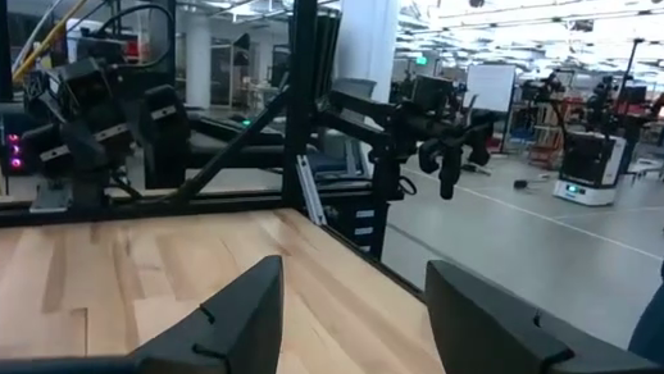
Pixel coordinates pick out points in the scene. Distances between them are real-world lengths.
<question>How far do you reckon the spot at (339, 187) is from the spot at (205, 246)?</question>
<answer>about 32.3 cm</answer>
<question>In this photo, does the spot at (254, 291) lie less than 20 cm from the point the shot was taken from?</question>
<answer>yep</answer>
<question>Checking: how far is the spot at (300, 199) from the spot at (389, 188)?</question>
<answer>about 19.2 cm</answer>
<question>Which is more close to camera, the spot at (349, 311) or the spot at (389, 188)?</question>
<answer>the spot at (349, 311)</answer>
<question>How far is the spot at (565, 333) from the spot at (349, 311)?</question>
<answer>about 39.7 cm</answer>
